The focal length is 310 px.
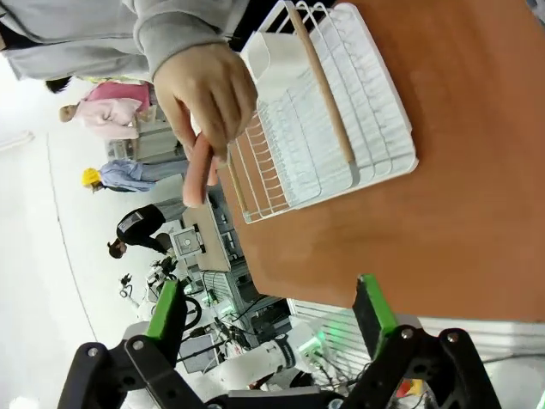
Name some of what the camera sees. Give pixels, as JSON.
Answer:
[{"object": "rack", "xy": [329, 127]}]

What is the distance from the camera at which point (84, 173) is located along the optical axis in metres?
3.124

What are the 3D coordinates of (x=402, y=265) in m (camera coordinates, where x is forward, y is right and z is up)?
(0.537, 0.243, -0.114)

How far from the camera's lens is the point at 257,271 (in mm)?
1206

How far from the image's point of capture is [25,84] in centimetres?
282.1

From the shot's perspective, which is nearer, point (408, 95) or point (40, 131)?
point (408, 95)

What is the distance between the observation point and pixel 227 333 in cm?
234.4

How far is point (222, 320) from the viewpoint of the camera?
205.1 cm

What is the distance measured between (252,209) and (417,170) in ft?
2.280

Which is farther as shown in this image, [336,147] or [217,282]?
[217,282]

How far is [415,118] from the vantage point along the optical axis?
0.433 metres

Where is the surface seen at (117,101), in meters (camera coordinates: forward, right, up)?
(2.395, -1.360, 0.905)

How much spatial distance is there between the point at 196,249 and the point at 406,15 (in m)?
2.402

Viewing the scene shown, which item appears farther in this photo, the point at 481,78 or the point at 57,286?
the point at 57,286

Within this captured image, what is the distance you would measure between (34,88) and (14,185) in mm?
1383

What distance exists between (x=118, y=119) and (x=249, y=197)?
2039 mm

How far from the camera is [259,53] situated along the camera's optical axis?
538 millimetres

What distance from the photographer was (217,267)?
226.6 centimetres
